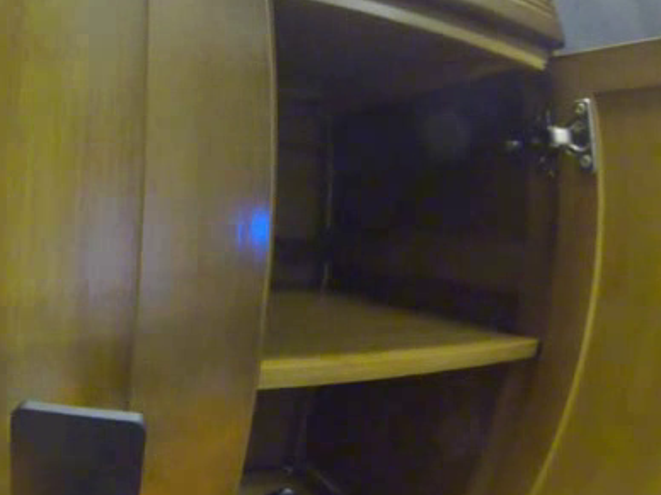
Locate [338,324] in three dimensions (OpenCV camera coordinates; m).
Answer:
(0.008, 0.066, 0.430)

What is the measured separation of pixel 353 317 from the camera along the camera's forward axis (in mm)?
469

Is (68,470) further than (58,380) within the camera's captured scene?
No

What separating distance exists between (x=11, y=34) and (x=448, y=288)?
44.2 cm

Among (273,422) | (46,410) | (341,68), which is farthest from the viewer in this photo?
(273,422)

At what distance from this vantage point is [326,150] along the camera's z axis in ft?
2.322

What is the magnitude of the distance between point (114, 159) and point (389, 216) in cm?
47.9

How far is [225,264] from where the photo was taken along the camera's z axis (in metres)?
0.147

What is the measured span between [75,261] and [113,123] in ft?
0.148

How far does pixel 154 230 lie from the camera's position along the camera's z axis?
14.1cm

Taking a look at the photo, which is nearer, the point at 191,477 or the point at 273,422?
the point at 191,477

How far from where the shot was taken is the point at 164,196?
0.462 ft

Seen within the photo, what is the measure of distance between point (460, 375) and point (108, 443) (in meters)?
0.422

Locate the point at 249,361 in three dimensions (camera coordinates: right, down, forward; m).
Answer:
(-0.021, 0.036, 0.150)

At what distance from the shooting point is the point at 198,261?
145 millimetres

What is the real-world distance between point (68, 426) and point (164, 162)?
3.21 inches

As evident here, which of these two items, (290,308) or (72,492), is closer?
(72,492)

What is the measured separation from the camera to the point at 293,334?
36.8 centimetres

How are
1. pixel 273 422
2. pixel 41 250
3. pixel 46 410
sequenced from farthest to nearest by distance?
pixel 273 422 > pixel 41 250 > pixel 46 410

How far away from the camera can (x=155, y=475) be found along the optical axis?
14.2 cm

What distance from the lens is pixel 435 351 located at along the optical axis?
0.348 meters

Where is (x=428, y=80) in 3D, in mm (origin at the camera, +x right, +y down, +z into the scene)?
(101, -162, 475)

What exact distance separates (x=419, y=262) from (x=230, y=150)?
1.392 ft
